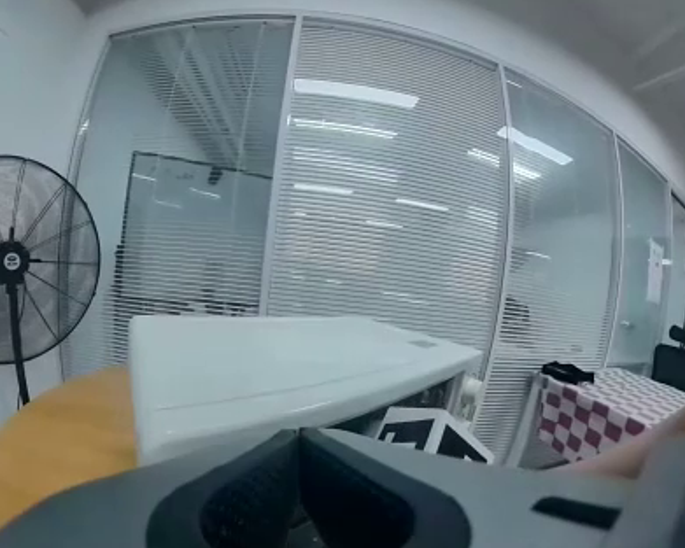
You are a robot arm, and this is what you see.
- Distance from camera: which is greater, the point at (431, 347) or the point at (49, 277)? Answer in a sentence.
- Between the point at (431, 347) and the point at (49, 277), the one lying at greater depth is the point at (49, 277).
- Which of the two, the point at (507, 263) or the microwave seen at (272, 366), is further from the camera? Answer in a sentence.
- Checking the point at (507, 263) against the microwave seen at (272, 366), the farther from the camera turns out to be the point at (507, 263).
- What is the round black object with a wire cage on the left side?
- It is a fan on a stand.
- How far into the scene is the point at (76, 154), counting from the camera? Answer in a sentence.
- The range from the camera to the point at (76, 154) is 88.7 centimeters.
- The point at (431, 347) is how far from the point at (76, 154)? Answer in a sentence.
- The straight-line distance between the point at (76, 154) and the point at (431, 347) is 172.7 centimeters.
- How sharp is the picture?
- Slightly soft and blurry
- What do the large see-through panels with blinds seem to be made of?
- They seem to be made of glass.
